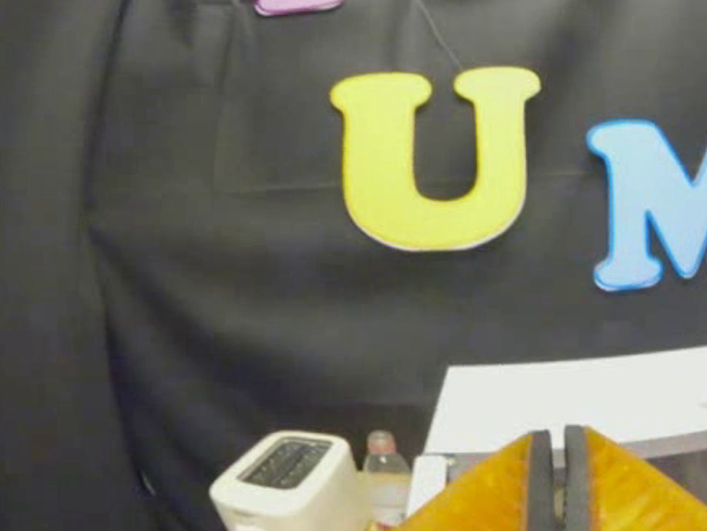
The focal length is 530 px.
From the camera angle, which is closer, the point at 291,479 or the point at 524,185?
the point at 291,479

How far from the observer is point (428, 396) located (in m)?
0.850

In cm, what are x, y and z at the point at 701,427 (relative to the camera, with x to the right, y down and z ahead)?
(33.1, 20.5, 42.5)

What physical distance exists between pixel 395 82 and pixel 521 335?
0.535 metres

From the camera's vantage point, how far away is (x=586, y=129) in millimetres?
795

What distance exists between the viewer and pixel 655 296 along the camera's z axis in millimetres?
775

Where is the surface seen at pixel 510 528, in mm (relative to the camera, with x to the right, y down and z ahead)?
(27, 65, 96)

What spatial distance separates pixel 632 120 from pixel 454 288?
1.498 ft

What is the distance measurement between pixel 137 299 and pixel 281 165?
38.5cm

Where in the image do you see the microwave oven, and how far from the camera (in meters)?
(650, 423), 0.458 meters

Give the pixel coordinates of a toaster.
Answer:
(289,499)

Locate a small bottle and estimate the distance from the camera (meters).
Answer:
[387, 472], 0.622 meters

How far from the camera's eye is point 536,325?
818 millimetres

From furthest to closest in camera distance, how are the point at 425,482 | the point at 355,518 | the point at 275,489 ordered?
1. the point at 355,518
2. the point at 275,489
3. the point at 425,482

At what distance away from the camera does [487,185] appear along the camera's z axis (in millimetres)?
814

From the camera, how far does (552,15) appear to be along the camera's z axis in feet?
2.631

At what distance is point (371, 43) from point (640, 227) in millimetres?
612

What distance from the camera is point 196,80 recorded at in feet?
2.979

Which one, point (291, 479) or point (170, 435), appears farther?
point (170, 435)

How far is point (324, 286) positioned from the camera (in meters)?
0.871
